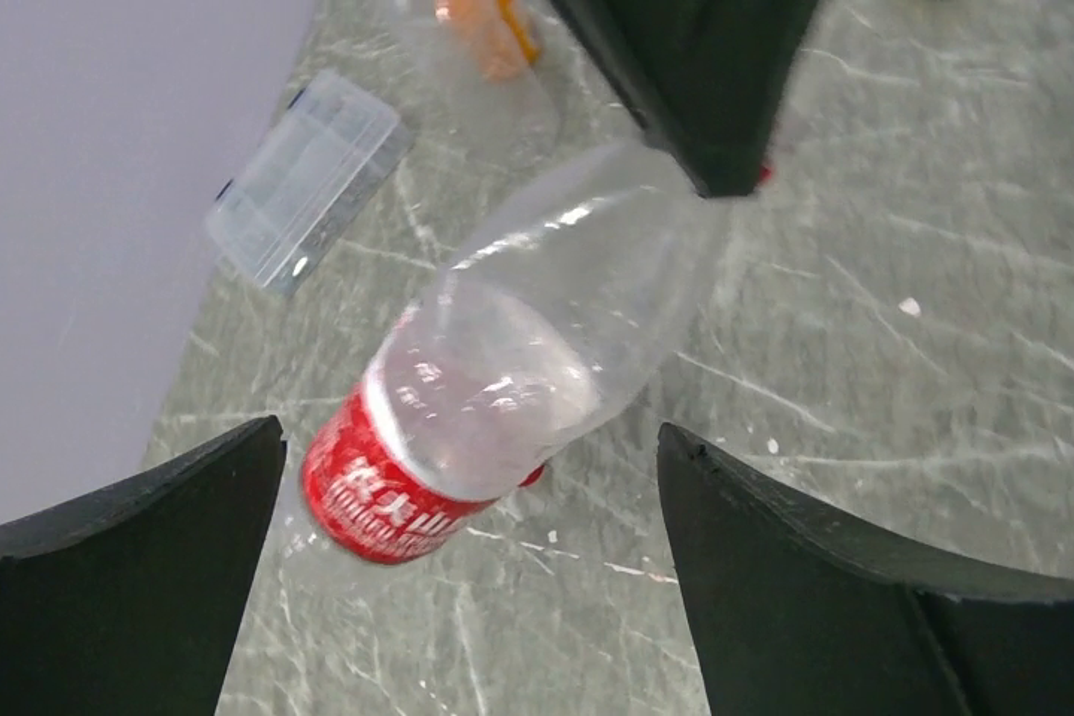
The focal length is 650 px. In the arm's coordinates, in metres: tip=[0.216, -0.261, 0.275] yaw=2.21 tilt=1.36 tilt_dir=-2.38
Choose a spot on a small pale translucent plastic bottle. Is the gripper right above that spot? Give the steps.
Small pale translucent plastic bottle: at (530, 343)
Spot straight below the gripper: (712, 570)
Gap right in the picture ≈ 0.009 m (measured in the arm's xy plane; from this camera angle, the point appears left of the landing spot)
Gap up in the picture ≈ 0.028 m
Picture right, in the arm's axes = (cos(yaw), sin(yaw)) = (cos(2.21), sin(2.21)) = (-0.597, 0.803)
Picture up, in the arm's axes = (-sin(yaw), cos(yaw)) = (-0.803, -0.597)
Move = gap right × picture right + gap up × picture up = 0.009 × (-0.597, 0.803) + 0.028 × (-0.803, -0.597) = (-0.028, -0.009) m
New position = tip + move = (0.216, -0.261) + (-0.028, -0.009) = (0.188, -0.270) m
Distance to move = √((-0.028)² + (-0.009)²) = 0.029 m
Lined up (within 0.02 m)? 0.029 ≥ 0.02, so no
